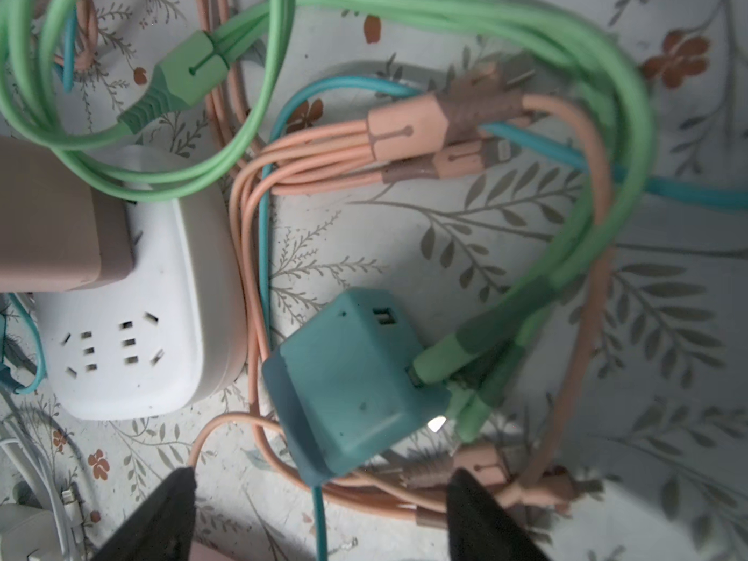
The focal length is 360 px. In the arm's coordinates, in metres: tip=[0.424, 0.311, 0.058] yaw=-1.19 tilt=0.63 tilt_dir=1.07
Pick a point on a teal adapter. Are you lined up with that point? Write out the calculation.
Teal adapter: pixel (348, 400)
Where the gripper would land if lowered straight down: (330, 471)
Offset right in the image ~ 0.006 m
Offset up in the image ~ 0.019 m
Image right, in the arm's axes = (cos(yaw), sin(yaw)) = (cos(-1.19), sin(-1.19)) = (0.372, -0.928)
Image up, in the arm's axes = (-sin(yaw), cos(yaw)) = (0.928, 0.372)
Move = offset right * image right + offset up * image up = 0.006 * (0.372, -0.928) + 0.019 * (0.928, 0.372) = (0.020, 0.001) m
New position = tip + move = (0.424, 0.311) + (0.020, 0.001) = (0.444, 0.312) m
Distance to move = sqrt(0.020**2 + 0.001**2) = 0.02002 m
Lined up (within 0.02 m)? 0.02002 >= 0.02, so no
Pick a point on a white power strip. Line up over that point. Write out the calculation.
White power strip: pixel (143, 340)
Where the gripper would land if lowered straight down: (330, 471)
Offset right in the image ~ -0.078 m
Offset up in the image ~ 0.029 m
Image right, in the arm's axes = (cos(yaw), sin(yaw)) = (cos(-1.19), sin(-1.19)) = (0.372, -0.928)
Image up, in the arm's axes = (-sin(yaw), cos(yaw)) = (0.928, 0.372)
Move = offset right * image right + offset up * image up = -0.078 * (0.372, -0.928) + 0.029 * (0.928, 0.372) = (-0.002, 0.083) m
New position = tip + move = (0.424, 0.311) + (-0.002, 0.083) = (0.422, 0.394) m
Distance to move = sqrt((-0.002)**2 + 0.083**2) = 0.083 m
Lined up before the move (within 0.02 m)? 0.083 >= 0.02, so no
